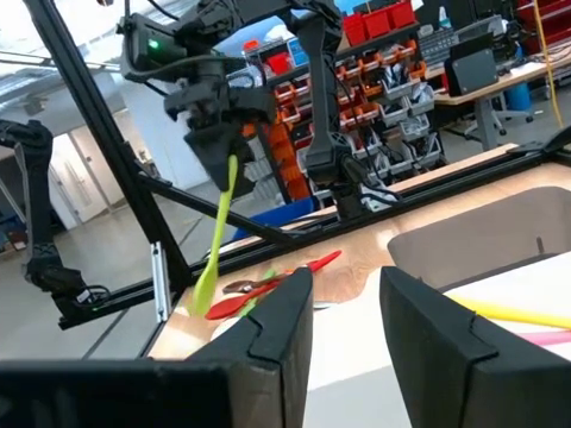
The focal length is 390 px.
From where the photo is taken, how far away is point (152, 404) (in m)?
0.036

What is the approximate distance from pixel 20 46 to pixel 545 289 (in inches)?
197.49

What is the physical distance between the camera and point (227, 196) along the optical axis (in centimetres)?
48.5

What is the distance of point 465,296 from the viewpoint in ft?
0.993

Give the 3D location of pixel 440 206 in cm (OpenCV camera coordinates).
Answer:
(27.9, -1.4, 67.4)

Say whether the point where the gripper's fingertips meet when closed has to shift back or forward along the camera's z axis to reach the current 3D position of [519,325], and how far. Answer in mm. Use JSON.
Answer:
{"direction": "forward", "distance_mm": 172}

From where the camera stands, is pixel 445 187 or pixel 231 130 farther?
pixel 445 187

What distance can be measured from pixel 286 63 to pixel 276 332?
7.684ft

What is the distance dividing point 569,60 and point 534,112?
1556mm

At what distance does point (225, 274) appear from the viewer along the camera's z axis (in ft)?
2.499

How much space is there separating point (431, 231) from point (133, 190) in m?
0.527

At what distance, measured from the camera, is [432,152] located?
2343mm

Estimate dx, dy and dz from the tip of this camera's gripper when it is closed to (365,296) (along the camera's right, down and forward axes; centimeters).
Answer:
(6.7, 6.7, 28.7)

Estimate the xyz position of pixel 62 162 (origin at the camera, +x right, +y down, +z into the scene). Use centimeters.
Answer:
(-272.3, -63.4, 483.8)

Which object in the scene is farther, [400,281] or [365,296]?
[365,296]

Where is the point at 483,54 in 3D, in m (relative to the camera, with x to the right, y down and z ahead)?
(1.142, -0.923, 2.142)

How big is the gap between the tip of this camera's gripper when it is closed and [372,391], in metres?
0.201

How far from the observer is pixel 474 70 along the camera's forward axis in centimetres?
216.2

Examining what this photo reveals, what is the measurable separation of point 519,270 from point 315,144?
17.38 inches

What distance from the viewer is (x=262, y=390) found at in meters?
0.045

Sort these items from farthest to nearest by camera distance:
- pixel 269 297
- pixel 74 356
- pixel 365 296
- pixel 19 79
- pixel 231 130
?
pixel 19 79 → pixel 74 356 → pixel 231 130 → pixel 365 296 → pixel 269 297

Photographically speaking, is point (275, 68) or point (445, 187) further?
point (275, 68)

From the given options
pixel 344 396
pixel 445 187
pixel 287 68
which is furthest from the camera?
pixel 287 68

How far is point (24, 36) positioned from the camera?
13.062 ft

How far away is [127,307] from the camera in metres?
0.796

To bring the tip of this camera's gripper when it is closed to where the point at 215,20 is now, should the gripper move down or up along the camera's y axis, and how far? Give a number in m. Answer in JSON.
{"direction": "up", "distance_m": 0.271}

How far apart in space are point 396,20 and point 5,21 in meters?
3.788
